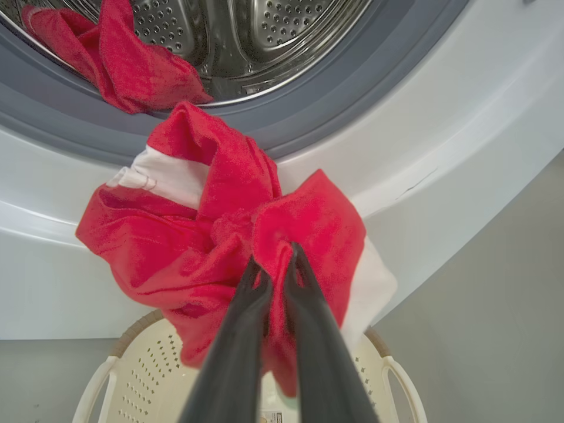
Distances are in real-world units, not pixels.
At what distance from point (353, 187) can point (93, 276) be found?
241 millimetres

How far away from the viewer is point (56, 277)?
0.247m

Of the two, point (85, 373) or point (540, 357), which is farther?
point (540, 357)

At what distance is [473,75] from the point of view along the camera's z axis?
167 mm

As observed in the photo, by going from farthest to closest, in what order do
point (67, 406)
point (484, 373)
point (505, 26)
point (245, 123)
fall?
point (484, 373) > point (67, 406) > point (245, 123) > point (505, 26)

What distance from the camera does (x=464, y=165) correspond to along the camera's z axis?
200 mm

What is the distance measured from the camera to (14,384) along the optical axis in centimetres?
32.2

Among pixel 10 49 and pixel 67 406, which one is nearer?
pixel 10 49

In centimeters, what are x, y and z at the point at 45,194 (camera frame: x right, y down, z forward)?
(-17.0, -1.2, 19.7)

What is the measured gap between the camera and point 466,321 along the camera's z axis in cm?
53.2

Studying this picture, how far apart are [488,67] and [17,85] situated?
0.294 metres

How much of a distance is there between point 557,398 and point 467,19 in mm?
647

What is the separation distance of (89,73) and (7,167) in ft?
0.273

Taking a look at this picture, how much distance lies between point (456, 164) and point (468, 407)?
43.1cm

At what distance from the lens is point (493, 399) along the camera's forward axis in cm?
44.3

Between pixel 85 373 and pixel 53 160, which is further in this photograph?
pixel 85 373

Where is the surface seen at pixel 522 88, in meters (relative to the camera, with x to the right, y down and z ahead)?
(0.147, -0.075, 0.168)

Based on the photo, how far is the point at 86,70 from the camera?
192 mm

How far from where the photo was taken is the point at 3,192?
0.620 feet

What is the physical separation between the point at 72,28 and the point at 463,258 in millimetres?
758

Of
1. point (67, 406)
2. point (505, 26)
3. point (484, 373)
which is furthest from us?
point (484, 373)

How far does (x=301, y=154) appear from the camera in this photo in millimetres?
198

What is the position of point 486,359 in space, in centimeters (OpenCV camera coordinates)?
(35.3, 25.6, 48.8)
